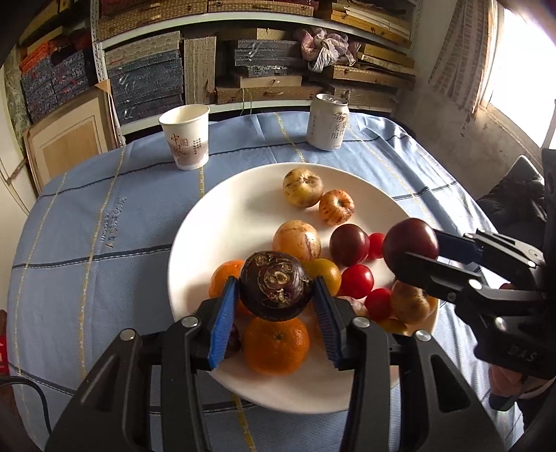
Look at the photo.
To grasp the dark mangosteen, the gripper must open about 3.9 centimetres.
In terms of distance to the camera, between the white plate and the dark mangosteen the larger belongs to the white plate.
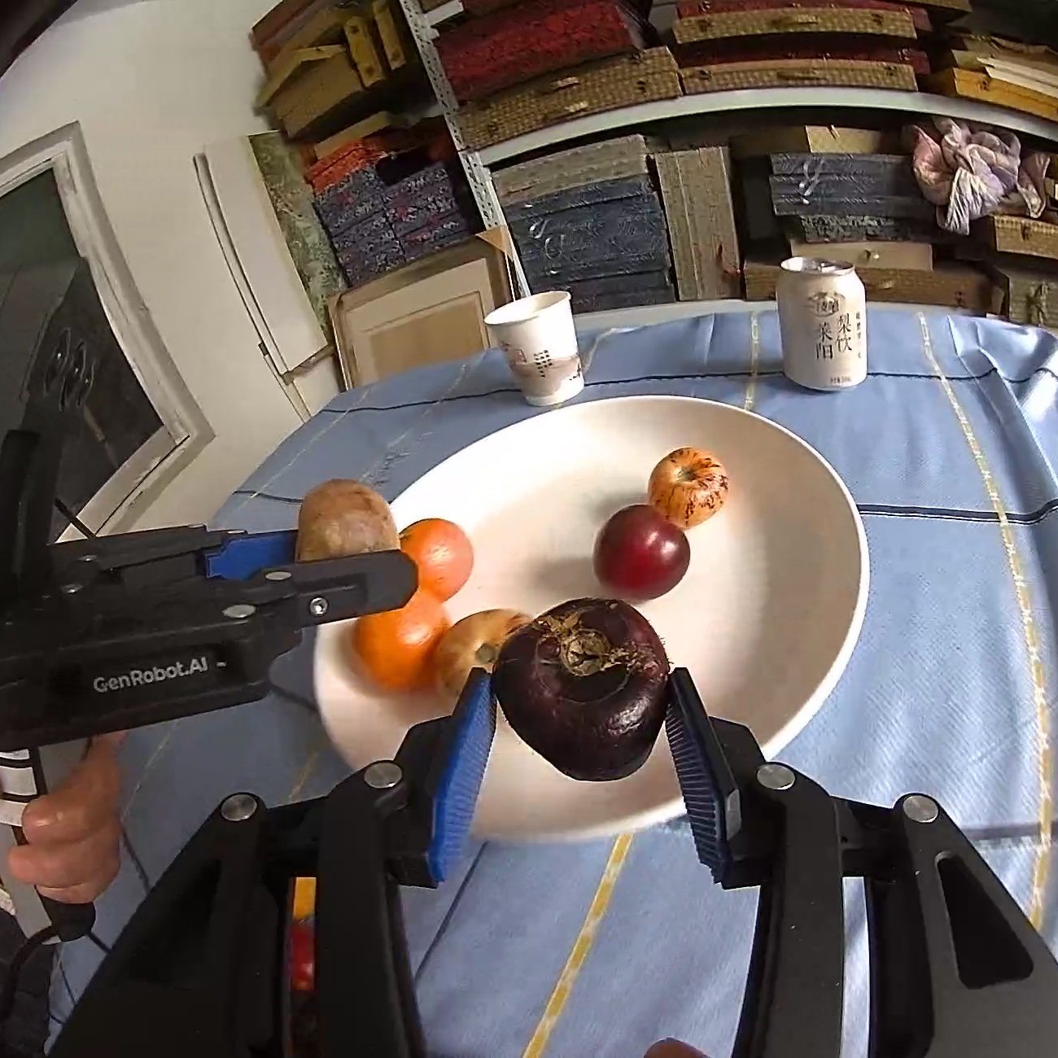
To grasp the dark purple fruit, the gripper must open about 4.1 centimetres.
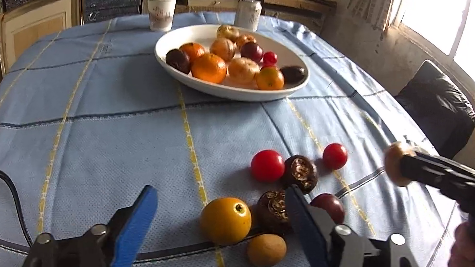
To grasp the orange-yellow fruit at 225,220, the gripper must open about 3.7 centimetres.
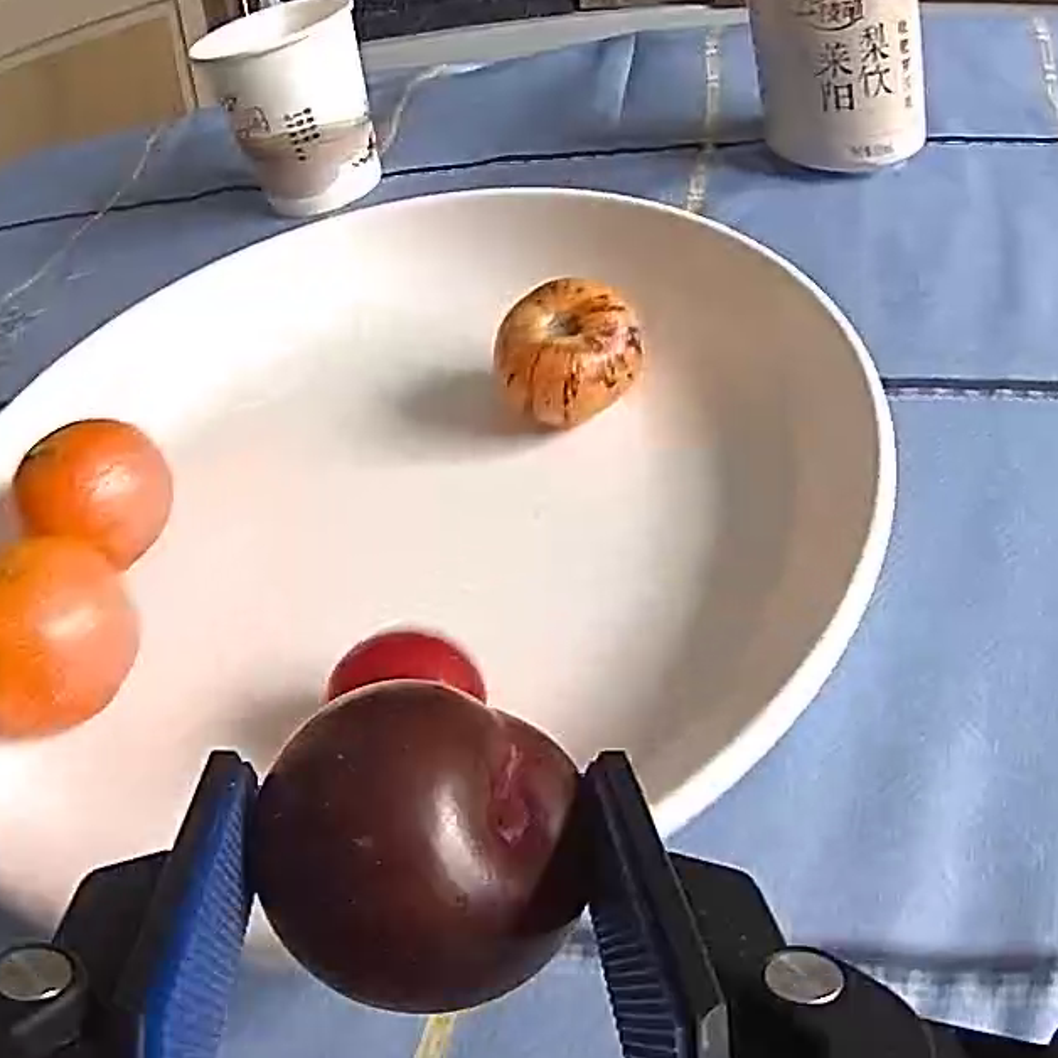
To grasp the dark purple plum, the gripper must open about 3.7 centimetres.
